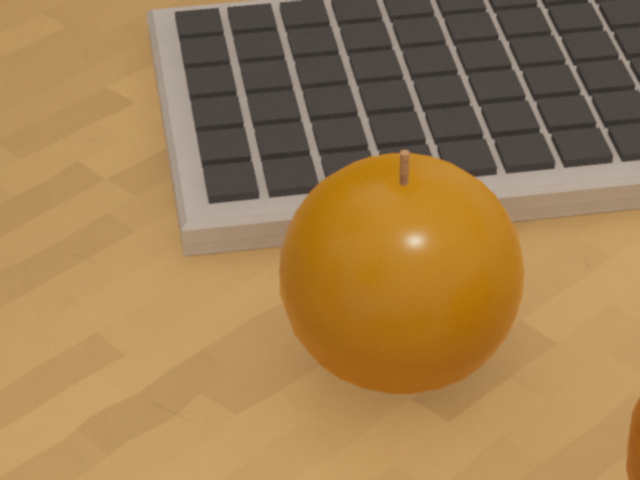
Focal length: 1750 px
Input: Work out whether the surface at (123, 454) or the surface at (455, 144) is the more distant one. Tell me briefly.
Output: The surface at (455, 144).
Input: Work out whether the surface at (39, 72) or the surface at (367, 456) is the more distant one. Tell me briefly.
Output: The surface at (39, 72).
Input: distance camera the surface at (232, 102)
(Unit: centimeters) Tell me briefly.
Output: Maybe 58.4 cm.
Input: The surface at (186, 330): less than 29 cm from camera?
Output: Nope.
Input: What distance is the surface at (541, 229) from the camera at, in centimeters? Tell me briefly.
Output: Roughly 55.7 cm from the viewpoint.
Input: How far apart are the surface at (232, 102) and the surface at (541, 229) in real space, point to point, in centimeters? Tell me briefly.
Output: Estimated: 11.2 cm.
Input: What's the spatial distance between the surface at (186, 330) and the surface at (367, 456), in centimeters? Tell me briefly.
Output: Just about 7.4 cm.
